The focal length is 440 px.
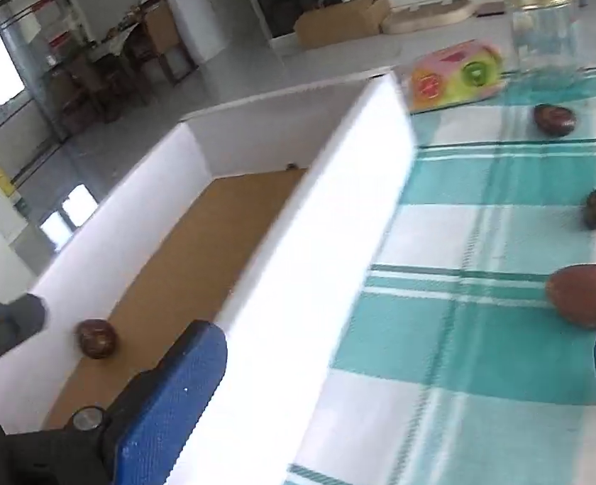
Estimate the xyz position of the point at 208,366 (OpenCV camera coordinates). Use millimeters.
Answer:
(-24, 32, 109)

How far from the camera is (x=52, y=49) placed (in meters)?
4.324

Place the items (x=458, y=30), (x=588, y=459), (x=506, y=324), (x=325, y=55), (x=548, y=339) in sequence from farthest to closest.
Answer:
(x=325, y=55) > (x=458, y=30) > (x=506, y=324) > (x=548, y=339) > (x=588, y=459)

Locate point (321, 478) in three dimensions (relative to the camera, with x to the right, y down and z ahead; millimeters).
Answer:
(6, 140, 234)

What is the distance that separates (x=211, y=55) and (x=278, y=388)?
446.0 cm

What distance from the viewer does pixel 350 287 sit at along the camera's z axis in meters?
0.316

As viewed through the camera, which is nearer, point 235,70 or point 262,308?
point 262,308

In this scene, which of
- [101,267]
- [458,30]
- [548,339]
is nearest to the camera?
[548,339]

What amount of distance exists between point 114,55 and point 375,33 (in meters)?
2.726

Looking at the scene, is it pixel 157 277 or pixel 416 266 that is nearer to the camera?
pixel 416 266

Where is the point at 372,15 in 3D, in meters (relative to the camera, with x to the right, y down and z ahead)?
(0.415, -1.425, 2.474)

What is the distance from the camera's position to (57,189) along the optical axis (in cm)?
323.1

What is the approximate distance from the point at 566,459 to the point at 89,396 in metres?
0.387

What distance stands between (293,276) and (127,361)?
0.221m

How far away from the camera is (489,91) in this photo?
45.2cm

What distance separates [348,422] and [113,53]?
440.1 centimetres

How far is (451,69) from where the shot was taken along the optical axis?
47.1 centimetres

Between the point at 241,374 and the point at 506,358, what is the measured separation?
0.152m

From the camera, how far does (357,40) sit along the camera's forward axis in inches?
103.72

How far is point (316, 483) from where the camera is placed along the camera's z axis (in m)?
0.233

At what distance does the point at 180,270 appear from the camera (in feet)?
1.463

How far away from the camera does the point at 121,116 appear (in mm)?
4081

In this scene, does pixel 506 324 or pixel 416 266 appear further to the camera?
pixel 416 266
